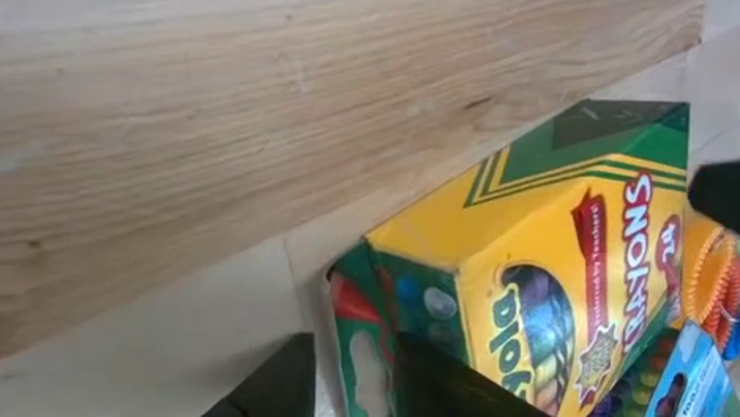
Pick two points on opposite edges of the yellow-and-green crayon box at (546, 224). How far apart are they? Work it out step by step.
Real size: about 7.0 cm
Opposite edges: (501, 150), (630, 361)
Size in the image = sqrt((630 - 501)^2 + (361 - 150)^2) = 247 px
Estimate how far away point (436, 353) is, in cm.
9.4
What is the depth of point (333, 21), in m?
0.10
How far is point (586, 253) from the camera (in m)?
0.12
